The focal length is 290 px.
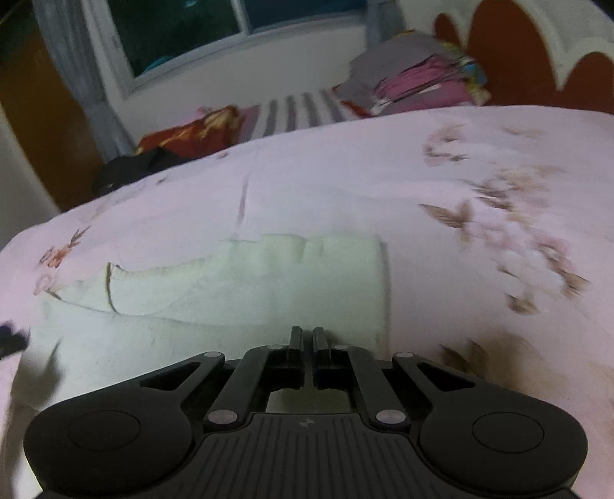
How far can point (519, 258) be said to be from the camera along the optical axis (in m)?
0.182

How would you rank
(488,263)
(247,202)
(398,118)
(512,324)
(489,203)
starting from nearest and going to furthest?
(512,324) < (488,263) < (489,203) < (247,202) < (398,118)

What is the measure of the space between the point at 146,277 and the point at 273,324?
150 millimetres

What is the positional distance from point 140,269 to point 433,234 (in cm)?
27.8

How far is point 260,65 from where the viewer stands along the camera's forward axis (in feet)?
4.564

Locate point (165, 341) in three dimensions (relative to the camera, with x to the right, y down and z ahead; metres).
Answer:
(-0.107, 0.057, 0.191)

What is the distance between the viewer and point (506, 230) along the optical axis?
0.201 m

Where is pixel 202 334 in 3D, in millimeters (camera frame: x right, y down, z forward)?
(-75, 49, 190)

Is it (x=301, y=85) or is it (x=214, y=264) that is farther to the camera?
(x=301, y=85)

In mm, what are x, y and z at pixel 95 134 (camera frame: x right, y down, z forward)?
(-1415, -871, 1366)

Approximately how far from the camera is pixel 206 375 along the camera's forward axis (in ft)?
0.249

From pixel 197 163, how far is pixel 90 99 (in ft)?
5.659

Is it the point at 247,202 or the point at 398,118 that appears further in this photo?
the point at 398,118

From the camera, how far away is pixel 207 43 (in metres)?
1.275

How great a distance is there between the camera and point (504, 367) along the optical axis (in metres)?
0.138

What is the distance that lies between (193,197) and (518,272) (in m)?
0.345

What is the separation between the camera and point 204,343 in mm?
185

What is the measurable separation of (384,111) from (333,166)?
2.989ft

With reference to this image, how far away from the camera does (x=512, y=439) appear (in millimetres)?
40

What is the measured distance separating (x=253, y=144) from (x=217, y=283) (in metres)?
0.258

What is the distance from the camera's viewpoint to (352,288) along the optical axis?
19.2 cm

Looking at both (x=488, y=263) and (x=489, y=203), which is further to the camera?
(x=489, y=203)

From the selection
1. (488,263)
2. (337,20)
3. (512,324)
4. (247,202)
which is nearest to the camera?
(512,324)
